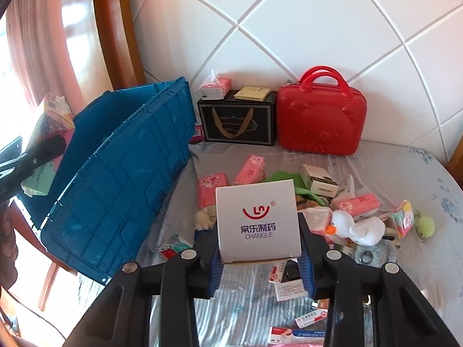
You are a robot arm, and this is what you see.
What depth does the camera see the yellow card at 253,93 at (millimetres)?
676
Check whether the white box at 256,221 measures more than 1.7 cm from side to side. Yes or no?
yes
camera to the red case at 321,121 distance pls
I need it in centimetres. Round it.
59
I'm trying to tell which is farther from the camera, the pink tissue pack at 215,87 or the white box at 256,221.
pink tissue pack
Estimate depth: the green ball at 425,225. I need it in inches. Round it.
16
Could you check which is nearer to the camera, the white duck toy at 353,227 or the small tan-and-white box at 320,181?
white duck toy
